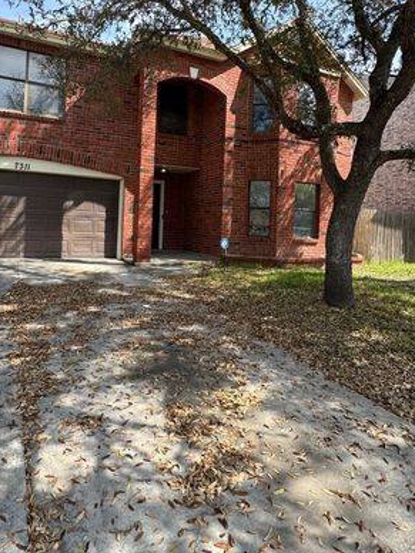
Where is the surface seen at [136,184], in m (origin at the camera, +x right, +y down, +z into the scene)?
(-2.05, -2.66, 12.45)

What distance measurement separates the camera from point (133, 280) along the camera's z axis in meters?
9.71

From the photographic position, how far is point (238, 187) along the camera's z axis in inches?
543

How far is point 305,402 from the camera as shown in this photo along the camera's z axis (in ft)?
13.7

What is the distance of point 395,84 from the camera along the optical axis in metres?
6.92

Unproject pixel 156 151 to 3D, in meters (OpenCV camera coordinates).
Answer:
(-1.70, -4.15, 14.25)

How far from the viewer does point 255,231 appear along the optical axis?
1375 centimetres

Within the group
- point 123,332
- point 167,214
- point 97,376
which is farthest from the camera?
point 167,214

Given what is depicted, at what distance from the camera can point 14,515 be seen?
252 centimetres

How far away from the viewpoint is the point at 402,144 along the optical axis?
1981cm

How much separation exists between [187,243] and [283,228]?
3928mm

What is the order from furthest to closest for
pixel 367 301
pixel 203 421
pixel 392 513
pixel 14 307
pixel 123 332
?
1. pixel 367 301
2. pixel 14 307
3. pixel 123 332
4. pixel 203 421
5. pixel 392 513

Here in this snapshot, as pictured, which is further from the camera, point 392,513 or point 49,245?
point 49,245

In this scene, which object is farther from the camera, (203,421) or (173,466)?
(203,421)

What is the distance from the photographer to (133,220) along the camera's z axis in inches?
495

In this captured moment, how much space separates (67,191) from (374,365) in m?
9.46

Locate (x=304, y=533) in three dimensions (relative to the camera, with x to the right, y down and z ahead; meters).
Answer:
(0.51, 1.34, 2.60)

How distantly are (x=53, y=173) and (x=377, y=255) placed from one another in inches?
442

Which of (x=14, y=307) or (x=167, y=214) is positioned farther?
(x=167, y=214)

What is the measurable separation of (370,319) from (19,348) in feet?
16.4

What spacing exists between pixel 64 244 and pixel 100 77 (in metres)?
4.91

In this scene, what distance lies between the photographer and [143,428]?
11.5ft

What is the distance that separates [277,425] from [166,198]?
1295cm
